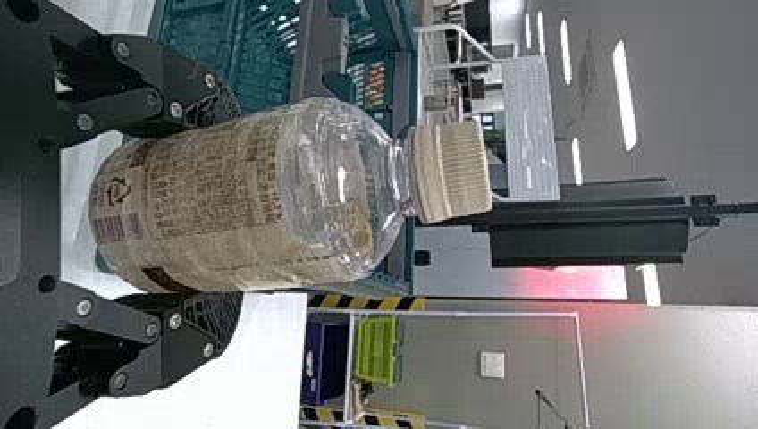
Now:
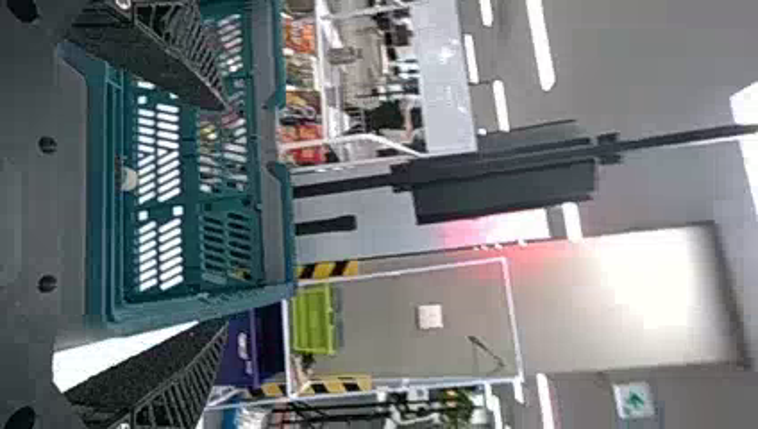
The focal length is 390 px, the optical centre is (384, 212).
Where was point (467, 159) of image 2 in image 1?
[551, 207]
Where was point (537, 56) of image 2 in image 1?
[621, 115]
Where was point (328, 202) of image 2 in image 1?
hidden
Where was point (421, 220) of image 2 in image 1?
[495, 263]
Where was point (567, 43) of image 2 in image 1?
[656, 104]
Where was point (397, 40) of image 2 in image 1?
[473, 93]
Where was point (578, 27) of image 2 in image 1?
[669, 89]
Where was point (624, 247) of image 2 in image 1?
[718, 320]
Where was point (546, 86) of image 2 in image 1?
[628, 146]
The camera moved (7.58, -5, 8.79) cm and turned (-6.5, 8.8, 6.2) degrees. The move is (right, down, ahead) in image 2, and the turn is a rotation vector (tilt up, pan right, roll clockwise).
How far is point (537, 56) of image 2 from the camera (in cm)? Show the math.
Match in image 1: (621, 115)
Lens distortion: small
Without the rotation = (621, 115) rotated by (6.5, -8.8, -6.2) degrees = (539, 54)
Disparity in x = 539 - 537 = 2 px, too small to triangulate
Depth by eye ≈ 465.9 cm
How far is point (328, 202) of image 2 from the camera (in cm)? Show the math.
Match in image 1: hidden, so can't triangulate
Depth by eye ≈ 233.4 cm
